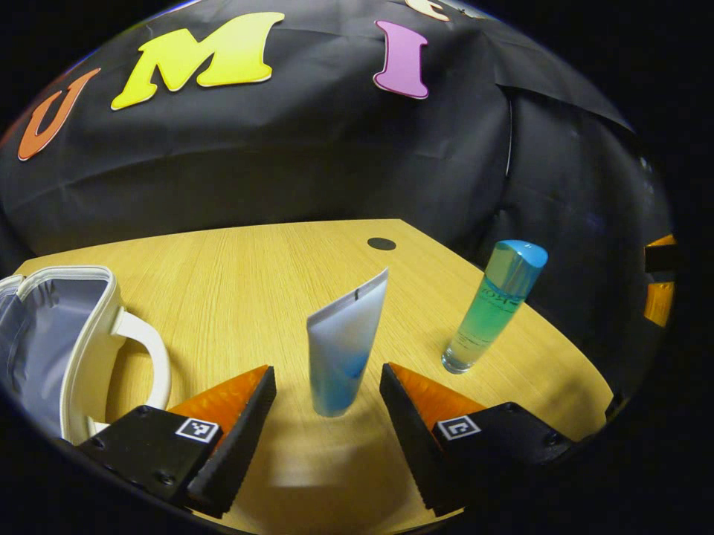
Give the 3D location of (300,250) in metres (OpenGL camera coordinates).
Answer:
(-0.088, 0.030, -0.364)

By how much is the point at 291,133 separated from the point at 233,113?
0.397 feet

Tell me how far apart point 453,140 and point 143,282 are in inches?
28.78

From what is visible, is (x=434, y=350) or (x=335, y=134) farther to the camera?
(x=335, y=134)

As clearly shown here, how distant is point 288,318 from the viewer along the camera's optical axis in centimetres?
22.7

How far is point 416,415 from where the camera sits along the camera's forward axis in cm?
8.4

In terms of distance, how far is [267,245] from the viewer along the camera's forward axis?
1.206ft

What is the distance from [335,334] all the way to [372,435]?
0.11 meters

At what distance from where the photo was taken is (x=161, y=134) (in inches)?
9.58

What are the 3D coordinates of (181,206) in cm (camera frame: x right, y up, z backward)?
(-33.1, 13.7, -34.4)

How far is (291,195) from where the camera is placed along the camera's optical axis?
0.43 m

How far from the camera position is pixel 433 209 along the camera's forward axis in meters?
0.58

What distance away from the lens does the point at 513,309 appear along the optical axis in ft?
0.46

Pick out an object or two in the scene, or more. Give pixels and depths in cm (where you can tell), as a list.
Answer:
- wooden table [244,275]: 28.4 cm
- open suitcase [52,338]
- bottle [493,306]: 14.6 cm

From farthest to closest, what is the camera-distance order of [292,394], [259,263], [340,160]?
1. [340,160]
2. [259,263]
3. [292,394]

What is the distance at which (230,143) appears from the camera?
1.060 feet

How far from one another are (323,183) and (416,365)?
405 mm

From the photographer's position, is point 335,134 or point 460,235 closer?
point 335,134
